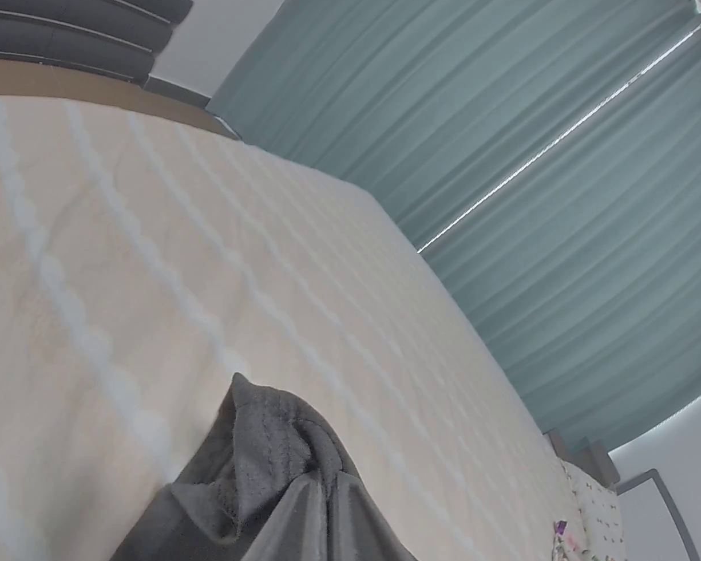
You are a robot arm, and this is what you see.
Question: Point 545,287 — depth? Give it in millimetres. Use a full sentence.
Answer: The z-distance from the camera to point 545,287 is 1378 mm.

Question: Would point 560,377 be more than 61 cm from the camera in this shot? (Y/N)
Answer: Y

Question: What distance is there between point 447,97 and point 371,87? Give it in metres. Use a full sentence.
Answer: Measured in 3D, the distance from point 447,97 to point 371,87 is 0.418 m.

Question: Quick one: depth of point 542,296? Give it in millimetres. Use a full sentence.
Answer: The depth of point 542,296 is 1389 mm.

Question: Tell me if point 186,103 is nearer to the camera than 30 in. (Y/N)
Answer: N

